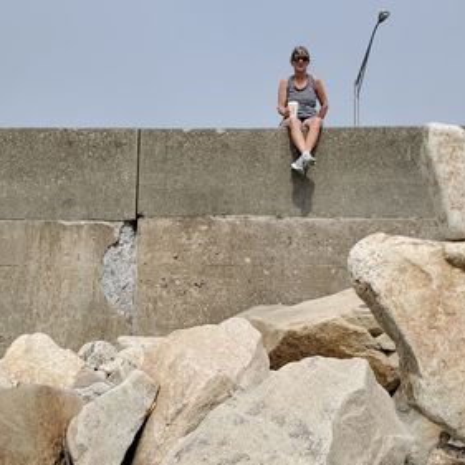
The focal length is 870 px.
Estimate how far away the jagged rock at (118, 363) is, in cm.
507.0
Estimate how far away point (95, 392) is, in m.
4.664
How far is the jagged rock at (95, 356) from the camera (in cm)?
559.0
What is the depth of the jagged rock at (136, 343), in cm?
577.3
